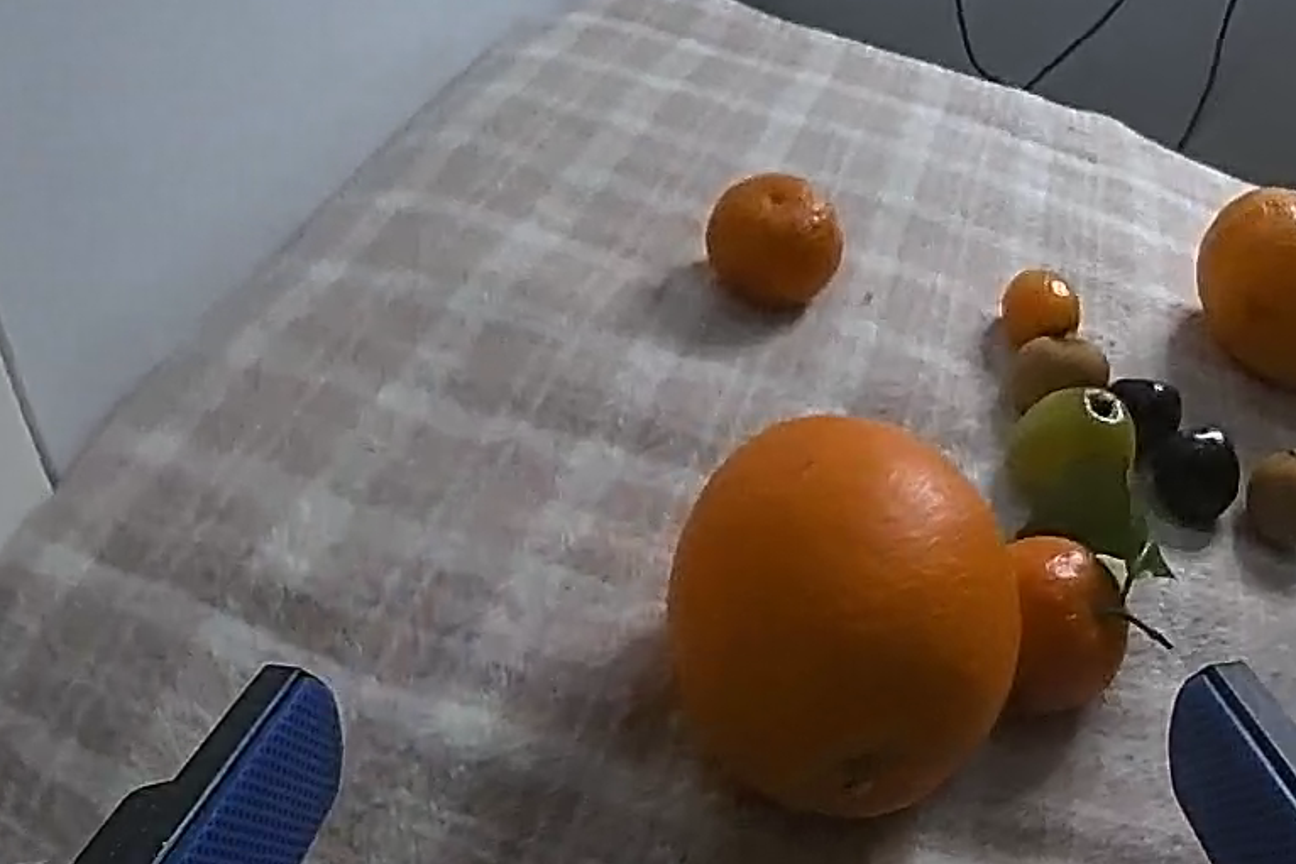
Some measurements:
The depth of the large orange at (840, 594) relative to the green fruit at (1083, 425), from the camera's perspective: closer.
To place the large orange at (840, 594) at the green fruit at (1083, 425), the robot would have to move it horizontally to the right in the image.
The vertical direction in the picture that takes the large orange at (840, 594) to the green fruit at (1083, 425) is up.
